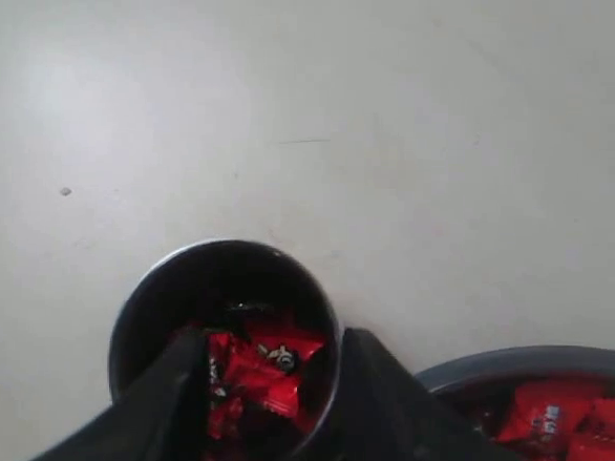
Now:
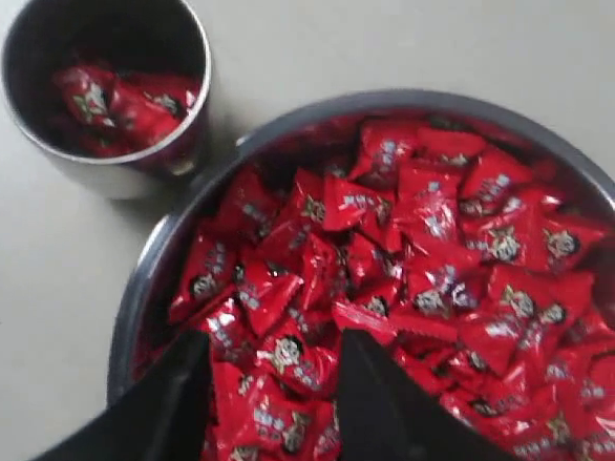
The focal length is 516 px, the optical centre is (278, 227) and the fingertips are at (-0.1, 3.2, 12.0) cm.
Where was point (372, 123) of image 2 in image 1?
[529, 385]
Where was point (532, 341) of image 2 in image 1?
out of view
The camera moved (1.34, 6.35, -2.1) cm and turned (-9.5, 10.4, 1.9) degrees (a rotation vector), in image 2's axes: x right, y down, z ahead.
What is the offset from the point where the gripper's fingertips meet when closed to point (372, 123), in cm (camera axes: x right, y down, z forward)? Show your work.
In image 1: (529, 385)
Lens distortion: small
With the camera's turn undone = (529, 385) rotated by (9.5, -10.4, -1.9) degrees = (418, 282)
Disparity in y = 282 - 123 = 159 px
Pixels from centre = 282 - 227 = 55 px
Depth = (focal length * move down - pixels from centre * move ahead) / disparity = (516 * 6.35 - 55 * (-2.1)) / 159 = (3276.6 - (-115.5)) / 159 = 3392.1 / 159 = 21.3 cm
Right of the camera = (x - centre x) * depth / focal length = (372 - 278) * 21.3 / 516 = 3.9 cm
Down from the camera = (y - centre y) * depth / focal length = (123 - 227) * 21.3 / 516 = -4.3 cm
From the fingertips = (right, down, depth) - fingertips = (3.9, -4.3, 21.3) - (-0.1, 3.2, 12.0) = (4.0, -7.5, 9.3) cm
Between the fingers? no
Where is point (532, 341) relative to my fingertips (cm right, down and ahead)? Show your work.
In image 1: out of view, so can't triangulate
Depth ~ 21.8 cm
Right of the camera = (x - centre x) * depth / focal length = (532 - 278) * 21.8 / 516 = 10.7 cm
Down from the camera = (y - centre y) * depth / focal length = (341 - 227) * 21.8 / 516 = 4.8 cm
From the fingertips = (right, down, depth) - fingertips = (10.7, 4.8, 21.8) - (-0.1, 3.2, 12.0) = (10.8, 1.6, 9.8) cm
Between the fingers? no
